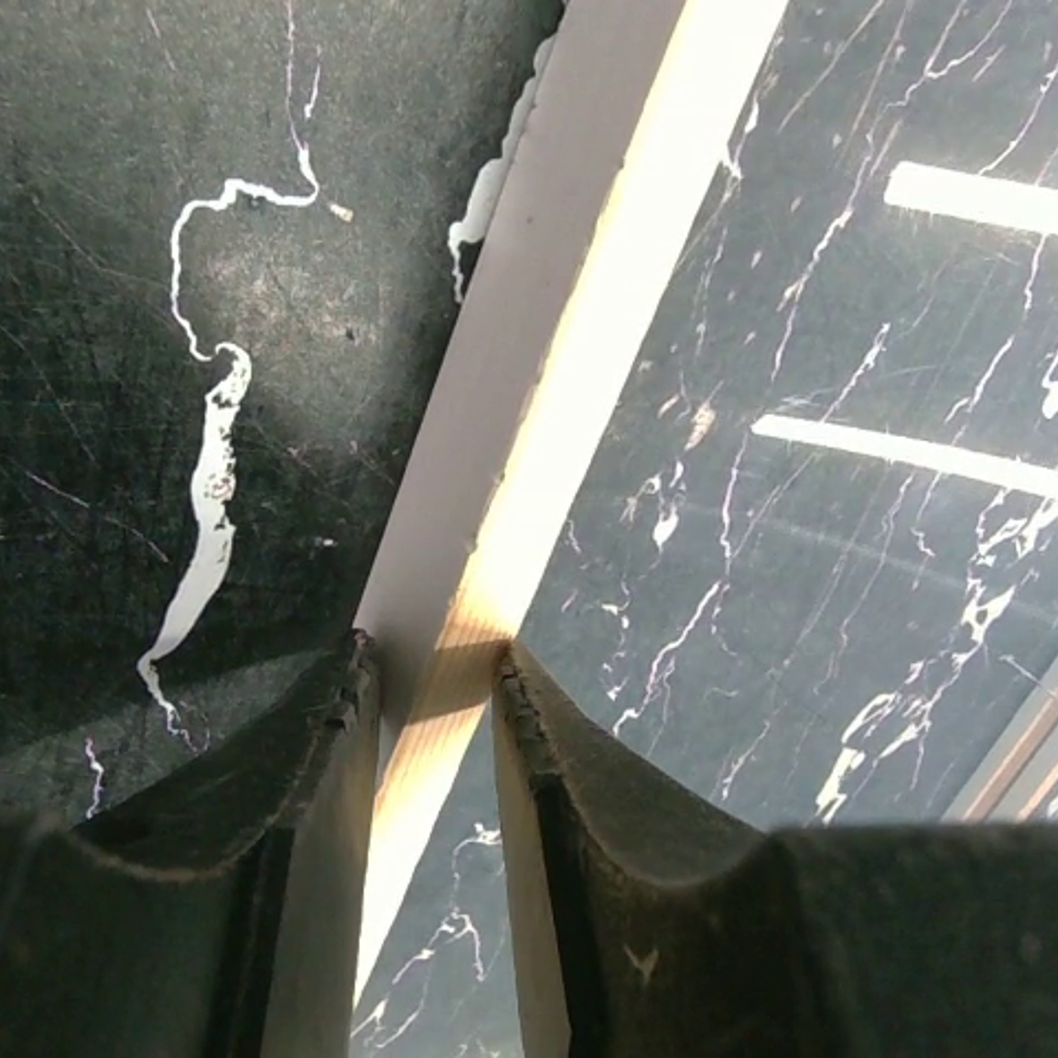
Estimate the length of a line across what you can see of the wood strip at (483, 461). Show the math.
True span ≈ 2.3 cm
Opposite edges: (420, 436), (571, 498)
Span in pixels = √((571 − 420)² + (498 − 436)²) = 163 px
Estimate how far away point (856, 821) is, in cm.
33.9
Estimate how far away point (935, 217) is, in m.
0.177
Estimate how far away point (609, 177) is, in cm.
11.1
